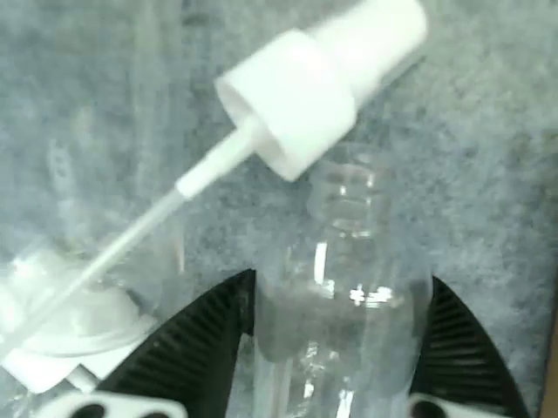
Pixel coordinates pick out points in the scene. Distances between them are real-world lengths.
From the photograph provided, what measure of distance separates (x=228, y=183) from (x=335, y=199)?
0.096ft

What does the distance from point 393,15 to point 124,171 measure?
77 mm

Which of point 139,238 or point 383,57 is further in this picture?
point 139,238

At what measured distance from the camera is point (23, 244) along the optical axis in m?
0.118

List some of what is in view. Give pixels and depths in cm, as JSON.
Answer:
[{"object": "threaded-neck bottle", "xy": [349, 261], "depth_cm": 10.3}]

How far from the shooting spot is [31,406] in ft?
0.496

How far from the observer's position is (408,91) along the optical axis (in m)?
0.094

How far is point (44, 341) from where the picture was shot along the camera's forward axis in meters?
0.114

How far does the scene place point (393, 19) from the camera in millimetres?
83

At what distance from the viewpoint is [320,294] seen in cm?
10.4

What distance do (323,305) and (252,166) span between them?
4.1cm

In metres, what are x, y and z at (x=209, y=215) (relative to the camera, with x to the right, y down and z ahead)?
(-0.023, 0.002, 0.111)

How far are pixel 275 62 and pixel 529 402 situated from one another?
0.491 ft

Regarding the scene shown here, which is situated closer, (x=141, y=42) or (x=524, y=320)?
(x=141, y=42)

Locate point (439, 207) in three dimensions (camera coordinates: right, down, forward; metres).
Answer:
(0.041, -0.001, 0.108)

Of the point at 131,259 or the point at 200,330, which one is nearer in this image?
the point at 200,330

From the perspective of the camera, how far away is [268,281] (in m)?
0.109

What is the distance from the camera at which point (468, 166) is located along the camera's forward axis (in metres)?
0.103
